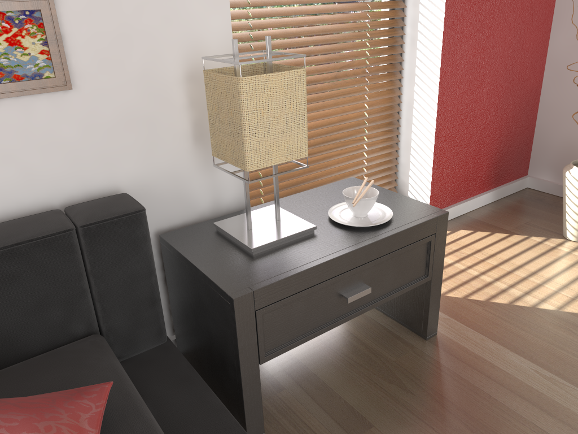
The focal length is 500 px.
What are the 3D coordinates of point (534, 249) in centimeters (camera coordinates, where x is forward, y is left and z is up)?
(206, -101, -13)

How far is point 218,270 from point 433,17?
4.69ft

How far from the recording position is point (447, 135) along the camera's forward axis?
2178 millimetres

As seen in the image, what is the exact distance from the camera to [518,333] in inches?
61.9

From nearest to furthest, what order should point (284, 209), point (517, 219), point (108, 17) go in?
point (108, 17) < point (284, 209) < point (517, 219)

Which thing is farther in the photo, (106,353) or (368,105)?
(368,105)

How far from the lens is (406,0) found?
81.2 inches

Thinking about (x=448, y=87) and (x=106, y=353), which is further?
(x=448, y=87)

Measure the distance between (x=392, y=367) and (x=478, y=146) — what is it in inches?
51.7

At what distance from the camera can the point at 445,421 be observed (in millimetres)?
1264

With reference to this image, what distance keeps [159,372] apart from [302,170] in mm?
1040

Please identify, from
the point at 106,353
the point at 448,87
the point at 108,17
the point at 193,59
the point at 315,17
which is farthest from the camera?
the point at 448,87

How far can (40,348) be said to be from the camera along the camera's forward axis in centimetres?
110

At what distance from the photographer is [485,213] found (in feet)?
7.91

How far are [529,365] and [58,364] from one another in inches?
48.8

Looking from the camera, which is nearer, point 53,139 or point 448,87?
point 53,139

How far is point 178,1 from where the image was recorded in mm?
1230

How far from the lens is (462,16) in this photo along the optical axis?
6.55 ft

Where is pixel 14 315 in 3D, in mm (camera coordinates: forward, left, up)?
(1047, 573, -206)

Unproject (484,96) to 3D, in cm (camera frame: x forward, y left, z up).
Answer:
(225, -88, 54)

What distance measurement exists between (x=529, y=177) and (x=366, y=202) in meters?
1.72

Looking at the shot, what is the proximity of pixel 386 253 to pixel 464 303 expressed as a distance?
1.94 ft

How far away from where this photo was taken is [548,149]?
101 inches
